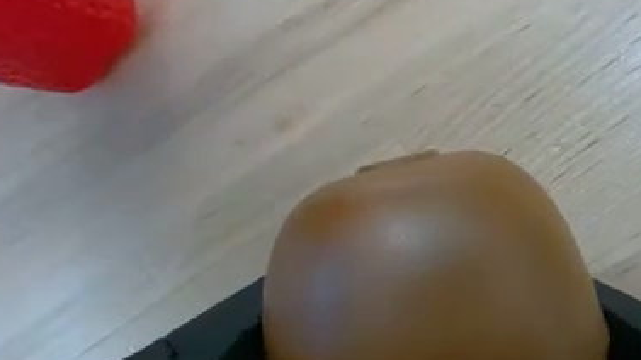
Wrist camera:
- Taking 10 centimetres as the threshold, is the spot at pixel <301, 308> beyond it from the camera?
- No.
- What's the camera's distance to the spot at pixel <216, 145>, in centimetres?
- About 10.5 centimetres.
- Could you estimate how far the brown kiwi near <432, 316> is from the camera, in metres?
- Approximately 0.067 metres.
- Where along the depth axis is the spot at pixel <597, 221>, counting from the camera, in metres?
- Its depth is about 0.097 metres.
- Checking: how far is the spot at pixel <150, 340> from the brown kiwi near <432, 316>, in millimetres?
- It comes to 68 millimetres.
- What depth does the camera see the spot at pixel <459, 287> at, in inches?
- Close to 2.6 inches.
